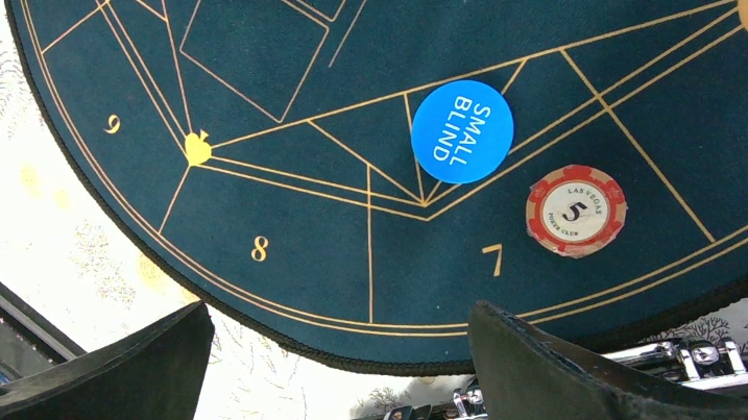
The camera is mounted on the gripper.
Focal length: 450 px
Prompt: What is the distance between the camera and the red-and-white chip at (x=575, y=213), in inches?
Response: Somewhere near 7.9 inches.

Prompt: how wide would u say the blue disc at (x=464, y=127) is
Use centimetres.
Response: Just about 5.0 centimetres.

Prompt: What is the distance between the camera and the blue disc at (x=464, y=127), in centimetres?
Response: Approximately 22.3 centimetres.

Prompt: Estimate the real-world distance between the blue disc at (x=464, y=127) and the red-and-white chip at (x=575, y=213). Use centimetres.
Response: It's about 6.6 centimetres.

